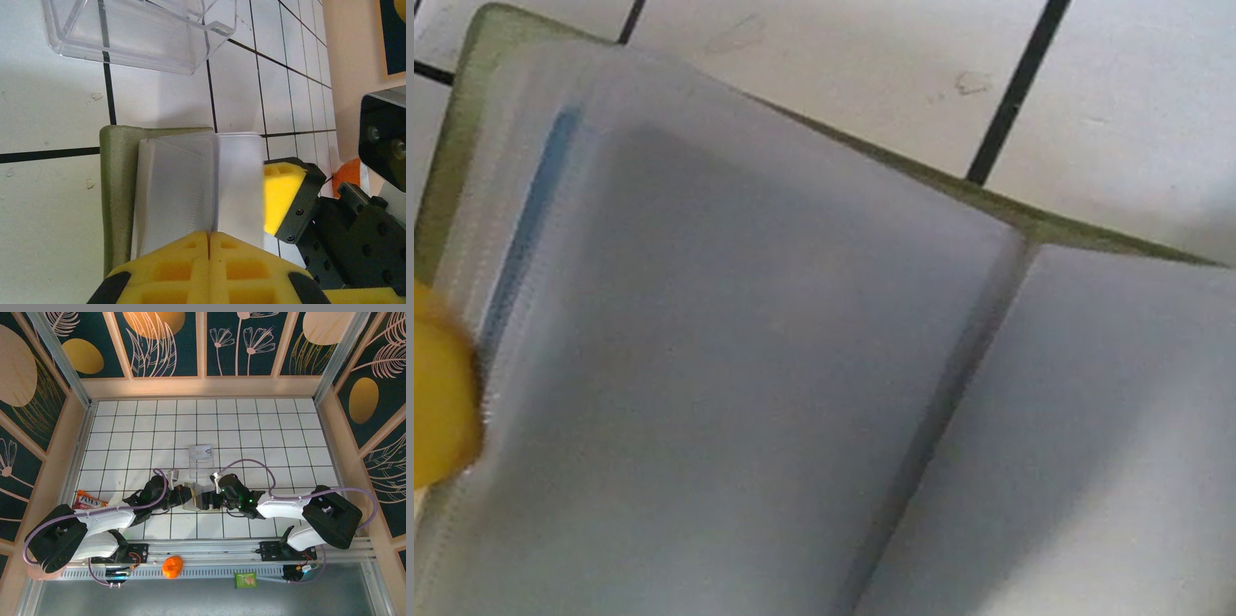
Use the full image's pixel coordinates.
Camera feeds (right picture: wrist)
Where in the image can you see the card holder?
(694, 474)

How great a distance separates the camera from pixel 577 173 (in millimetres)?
81

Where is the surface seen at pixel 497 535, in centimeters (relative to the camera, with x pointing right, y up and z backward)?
(-3.6, -2.5, -8.7)

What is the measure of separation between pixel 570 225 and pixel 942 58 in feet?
0.301

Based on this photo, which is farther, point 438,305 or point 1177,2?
point 1177,2

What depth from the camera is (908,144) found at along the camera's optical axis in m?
0.152

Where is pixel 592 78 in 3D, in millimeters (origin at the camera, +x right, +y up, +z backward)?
(-23, 23, -82)

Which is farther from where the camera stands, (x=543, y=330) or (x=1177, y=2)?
(x=1177, y=2)

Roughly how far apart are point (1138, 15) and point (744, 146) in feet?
0.263

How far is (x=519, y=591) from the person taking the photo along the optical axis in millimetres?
90

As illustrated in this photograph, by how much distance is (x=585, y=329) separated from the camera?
85 mm

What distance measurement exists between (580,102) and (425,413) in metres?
0.036

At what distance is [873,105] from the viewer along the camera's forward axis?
15.8cm

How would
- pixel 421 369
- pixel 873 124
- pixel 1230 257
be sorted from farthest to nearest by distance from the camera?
pixel 873 124
pixel 1230 257
pixel 421 369

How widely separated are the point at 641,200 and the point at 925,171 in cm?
7.5

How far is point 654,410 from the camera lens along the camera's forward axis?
9.0 cm

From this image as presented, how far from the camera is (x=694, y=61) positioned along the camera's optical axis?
18.4 cm

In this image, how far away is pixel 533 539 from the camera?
0.291 feet
